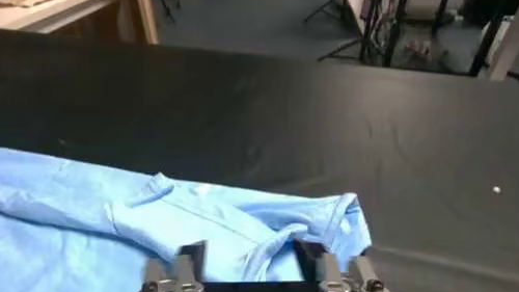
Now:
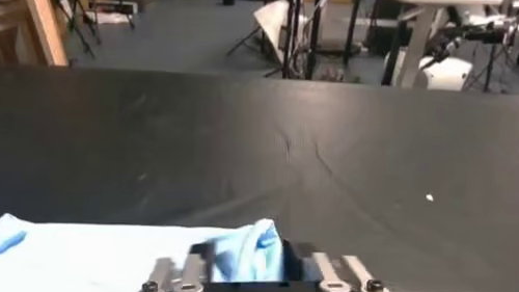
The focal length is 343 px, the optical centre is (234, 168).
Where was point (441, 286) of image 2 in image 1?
[494, 263]
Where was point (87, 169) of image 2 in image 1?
[204, 141]
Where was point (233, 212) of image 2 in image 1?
[323, 186]
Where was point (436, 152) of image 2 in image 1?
[514, 148]
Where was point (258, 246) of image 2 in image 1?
[345, 214]
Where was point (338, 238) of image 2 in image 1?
[409, 215]
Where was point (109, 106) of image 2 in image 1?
[215, 86]
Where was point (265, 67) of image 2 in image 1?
[344, 36]
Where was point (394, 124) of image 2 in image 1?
[476, 118]
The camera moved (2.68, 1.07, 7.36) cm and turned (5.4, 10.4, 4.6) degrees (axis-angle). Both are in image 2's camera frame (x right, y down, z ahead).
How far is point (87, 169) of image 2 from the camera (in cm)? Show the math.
Match in image 1: (204, 141)
Lens distortion: small
With the camera's turn undone = (204, 141) rotated by (-5.4, -10.4, -4.6) degrees = (139, 178)
Parallax in x = 139 - 87 = 52 px
Pixels from centre = 139 - 234 = -95 px
Depth = (focal length · move right - pixels from centre · move ahead) / parallax = (343 · 2.68 - (-95) · 7.36) / 52 = (919.24 - (-699.2)) / 52 = 1618.44 / 52 = 31.1 cm
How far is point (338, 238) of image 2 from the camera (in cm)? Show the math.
Match in image 1: (409, 215)
Lens distortion: small
With the camera's turn undone = (409, 215) rotated by (-5.4, -10.4, -4.6) degrees = (343, 233)
Parallax in x = 343 - 338 = 5 px, too small to triangulate
Depth by eye ≈ 24.9 cm
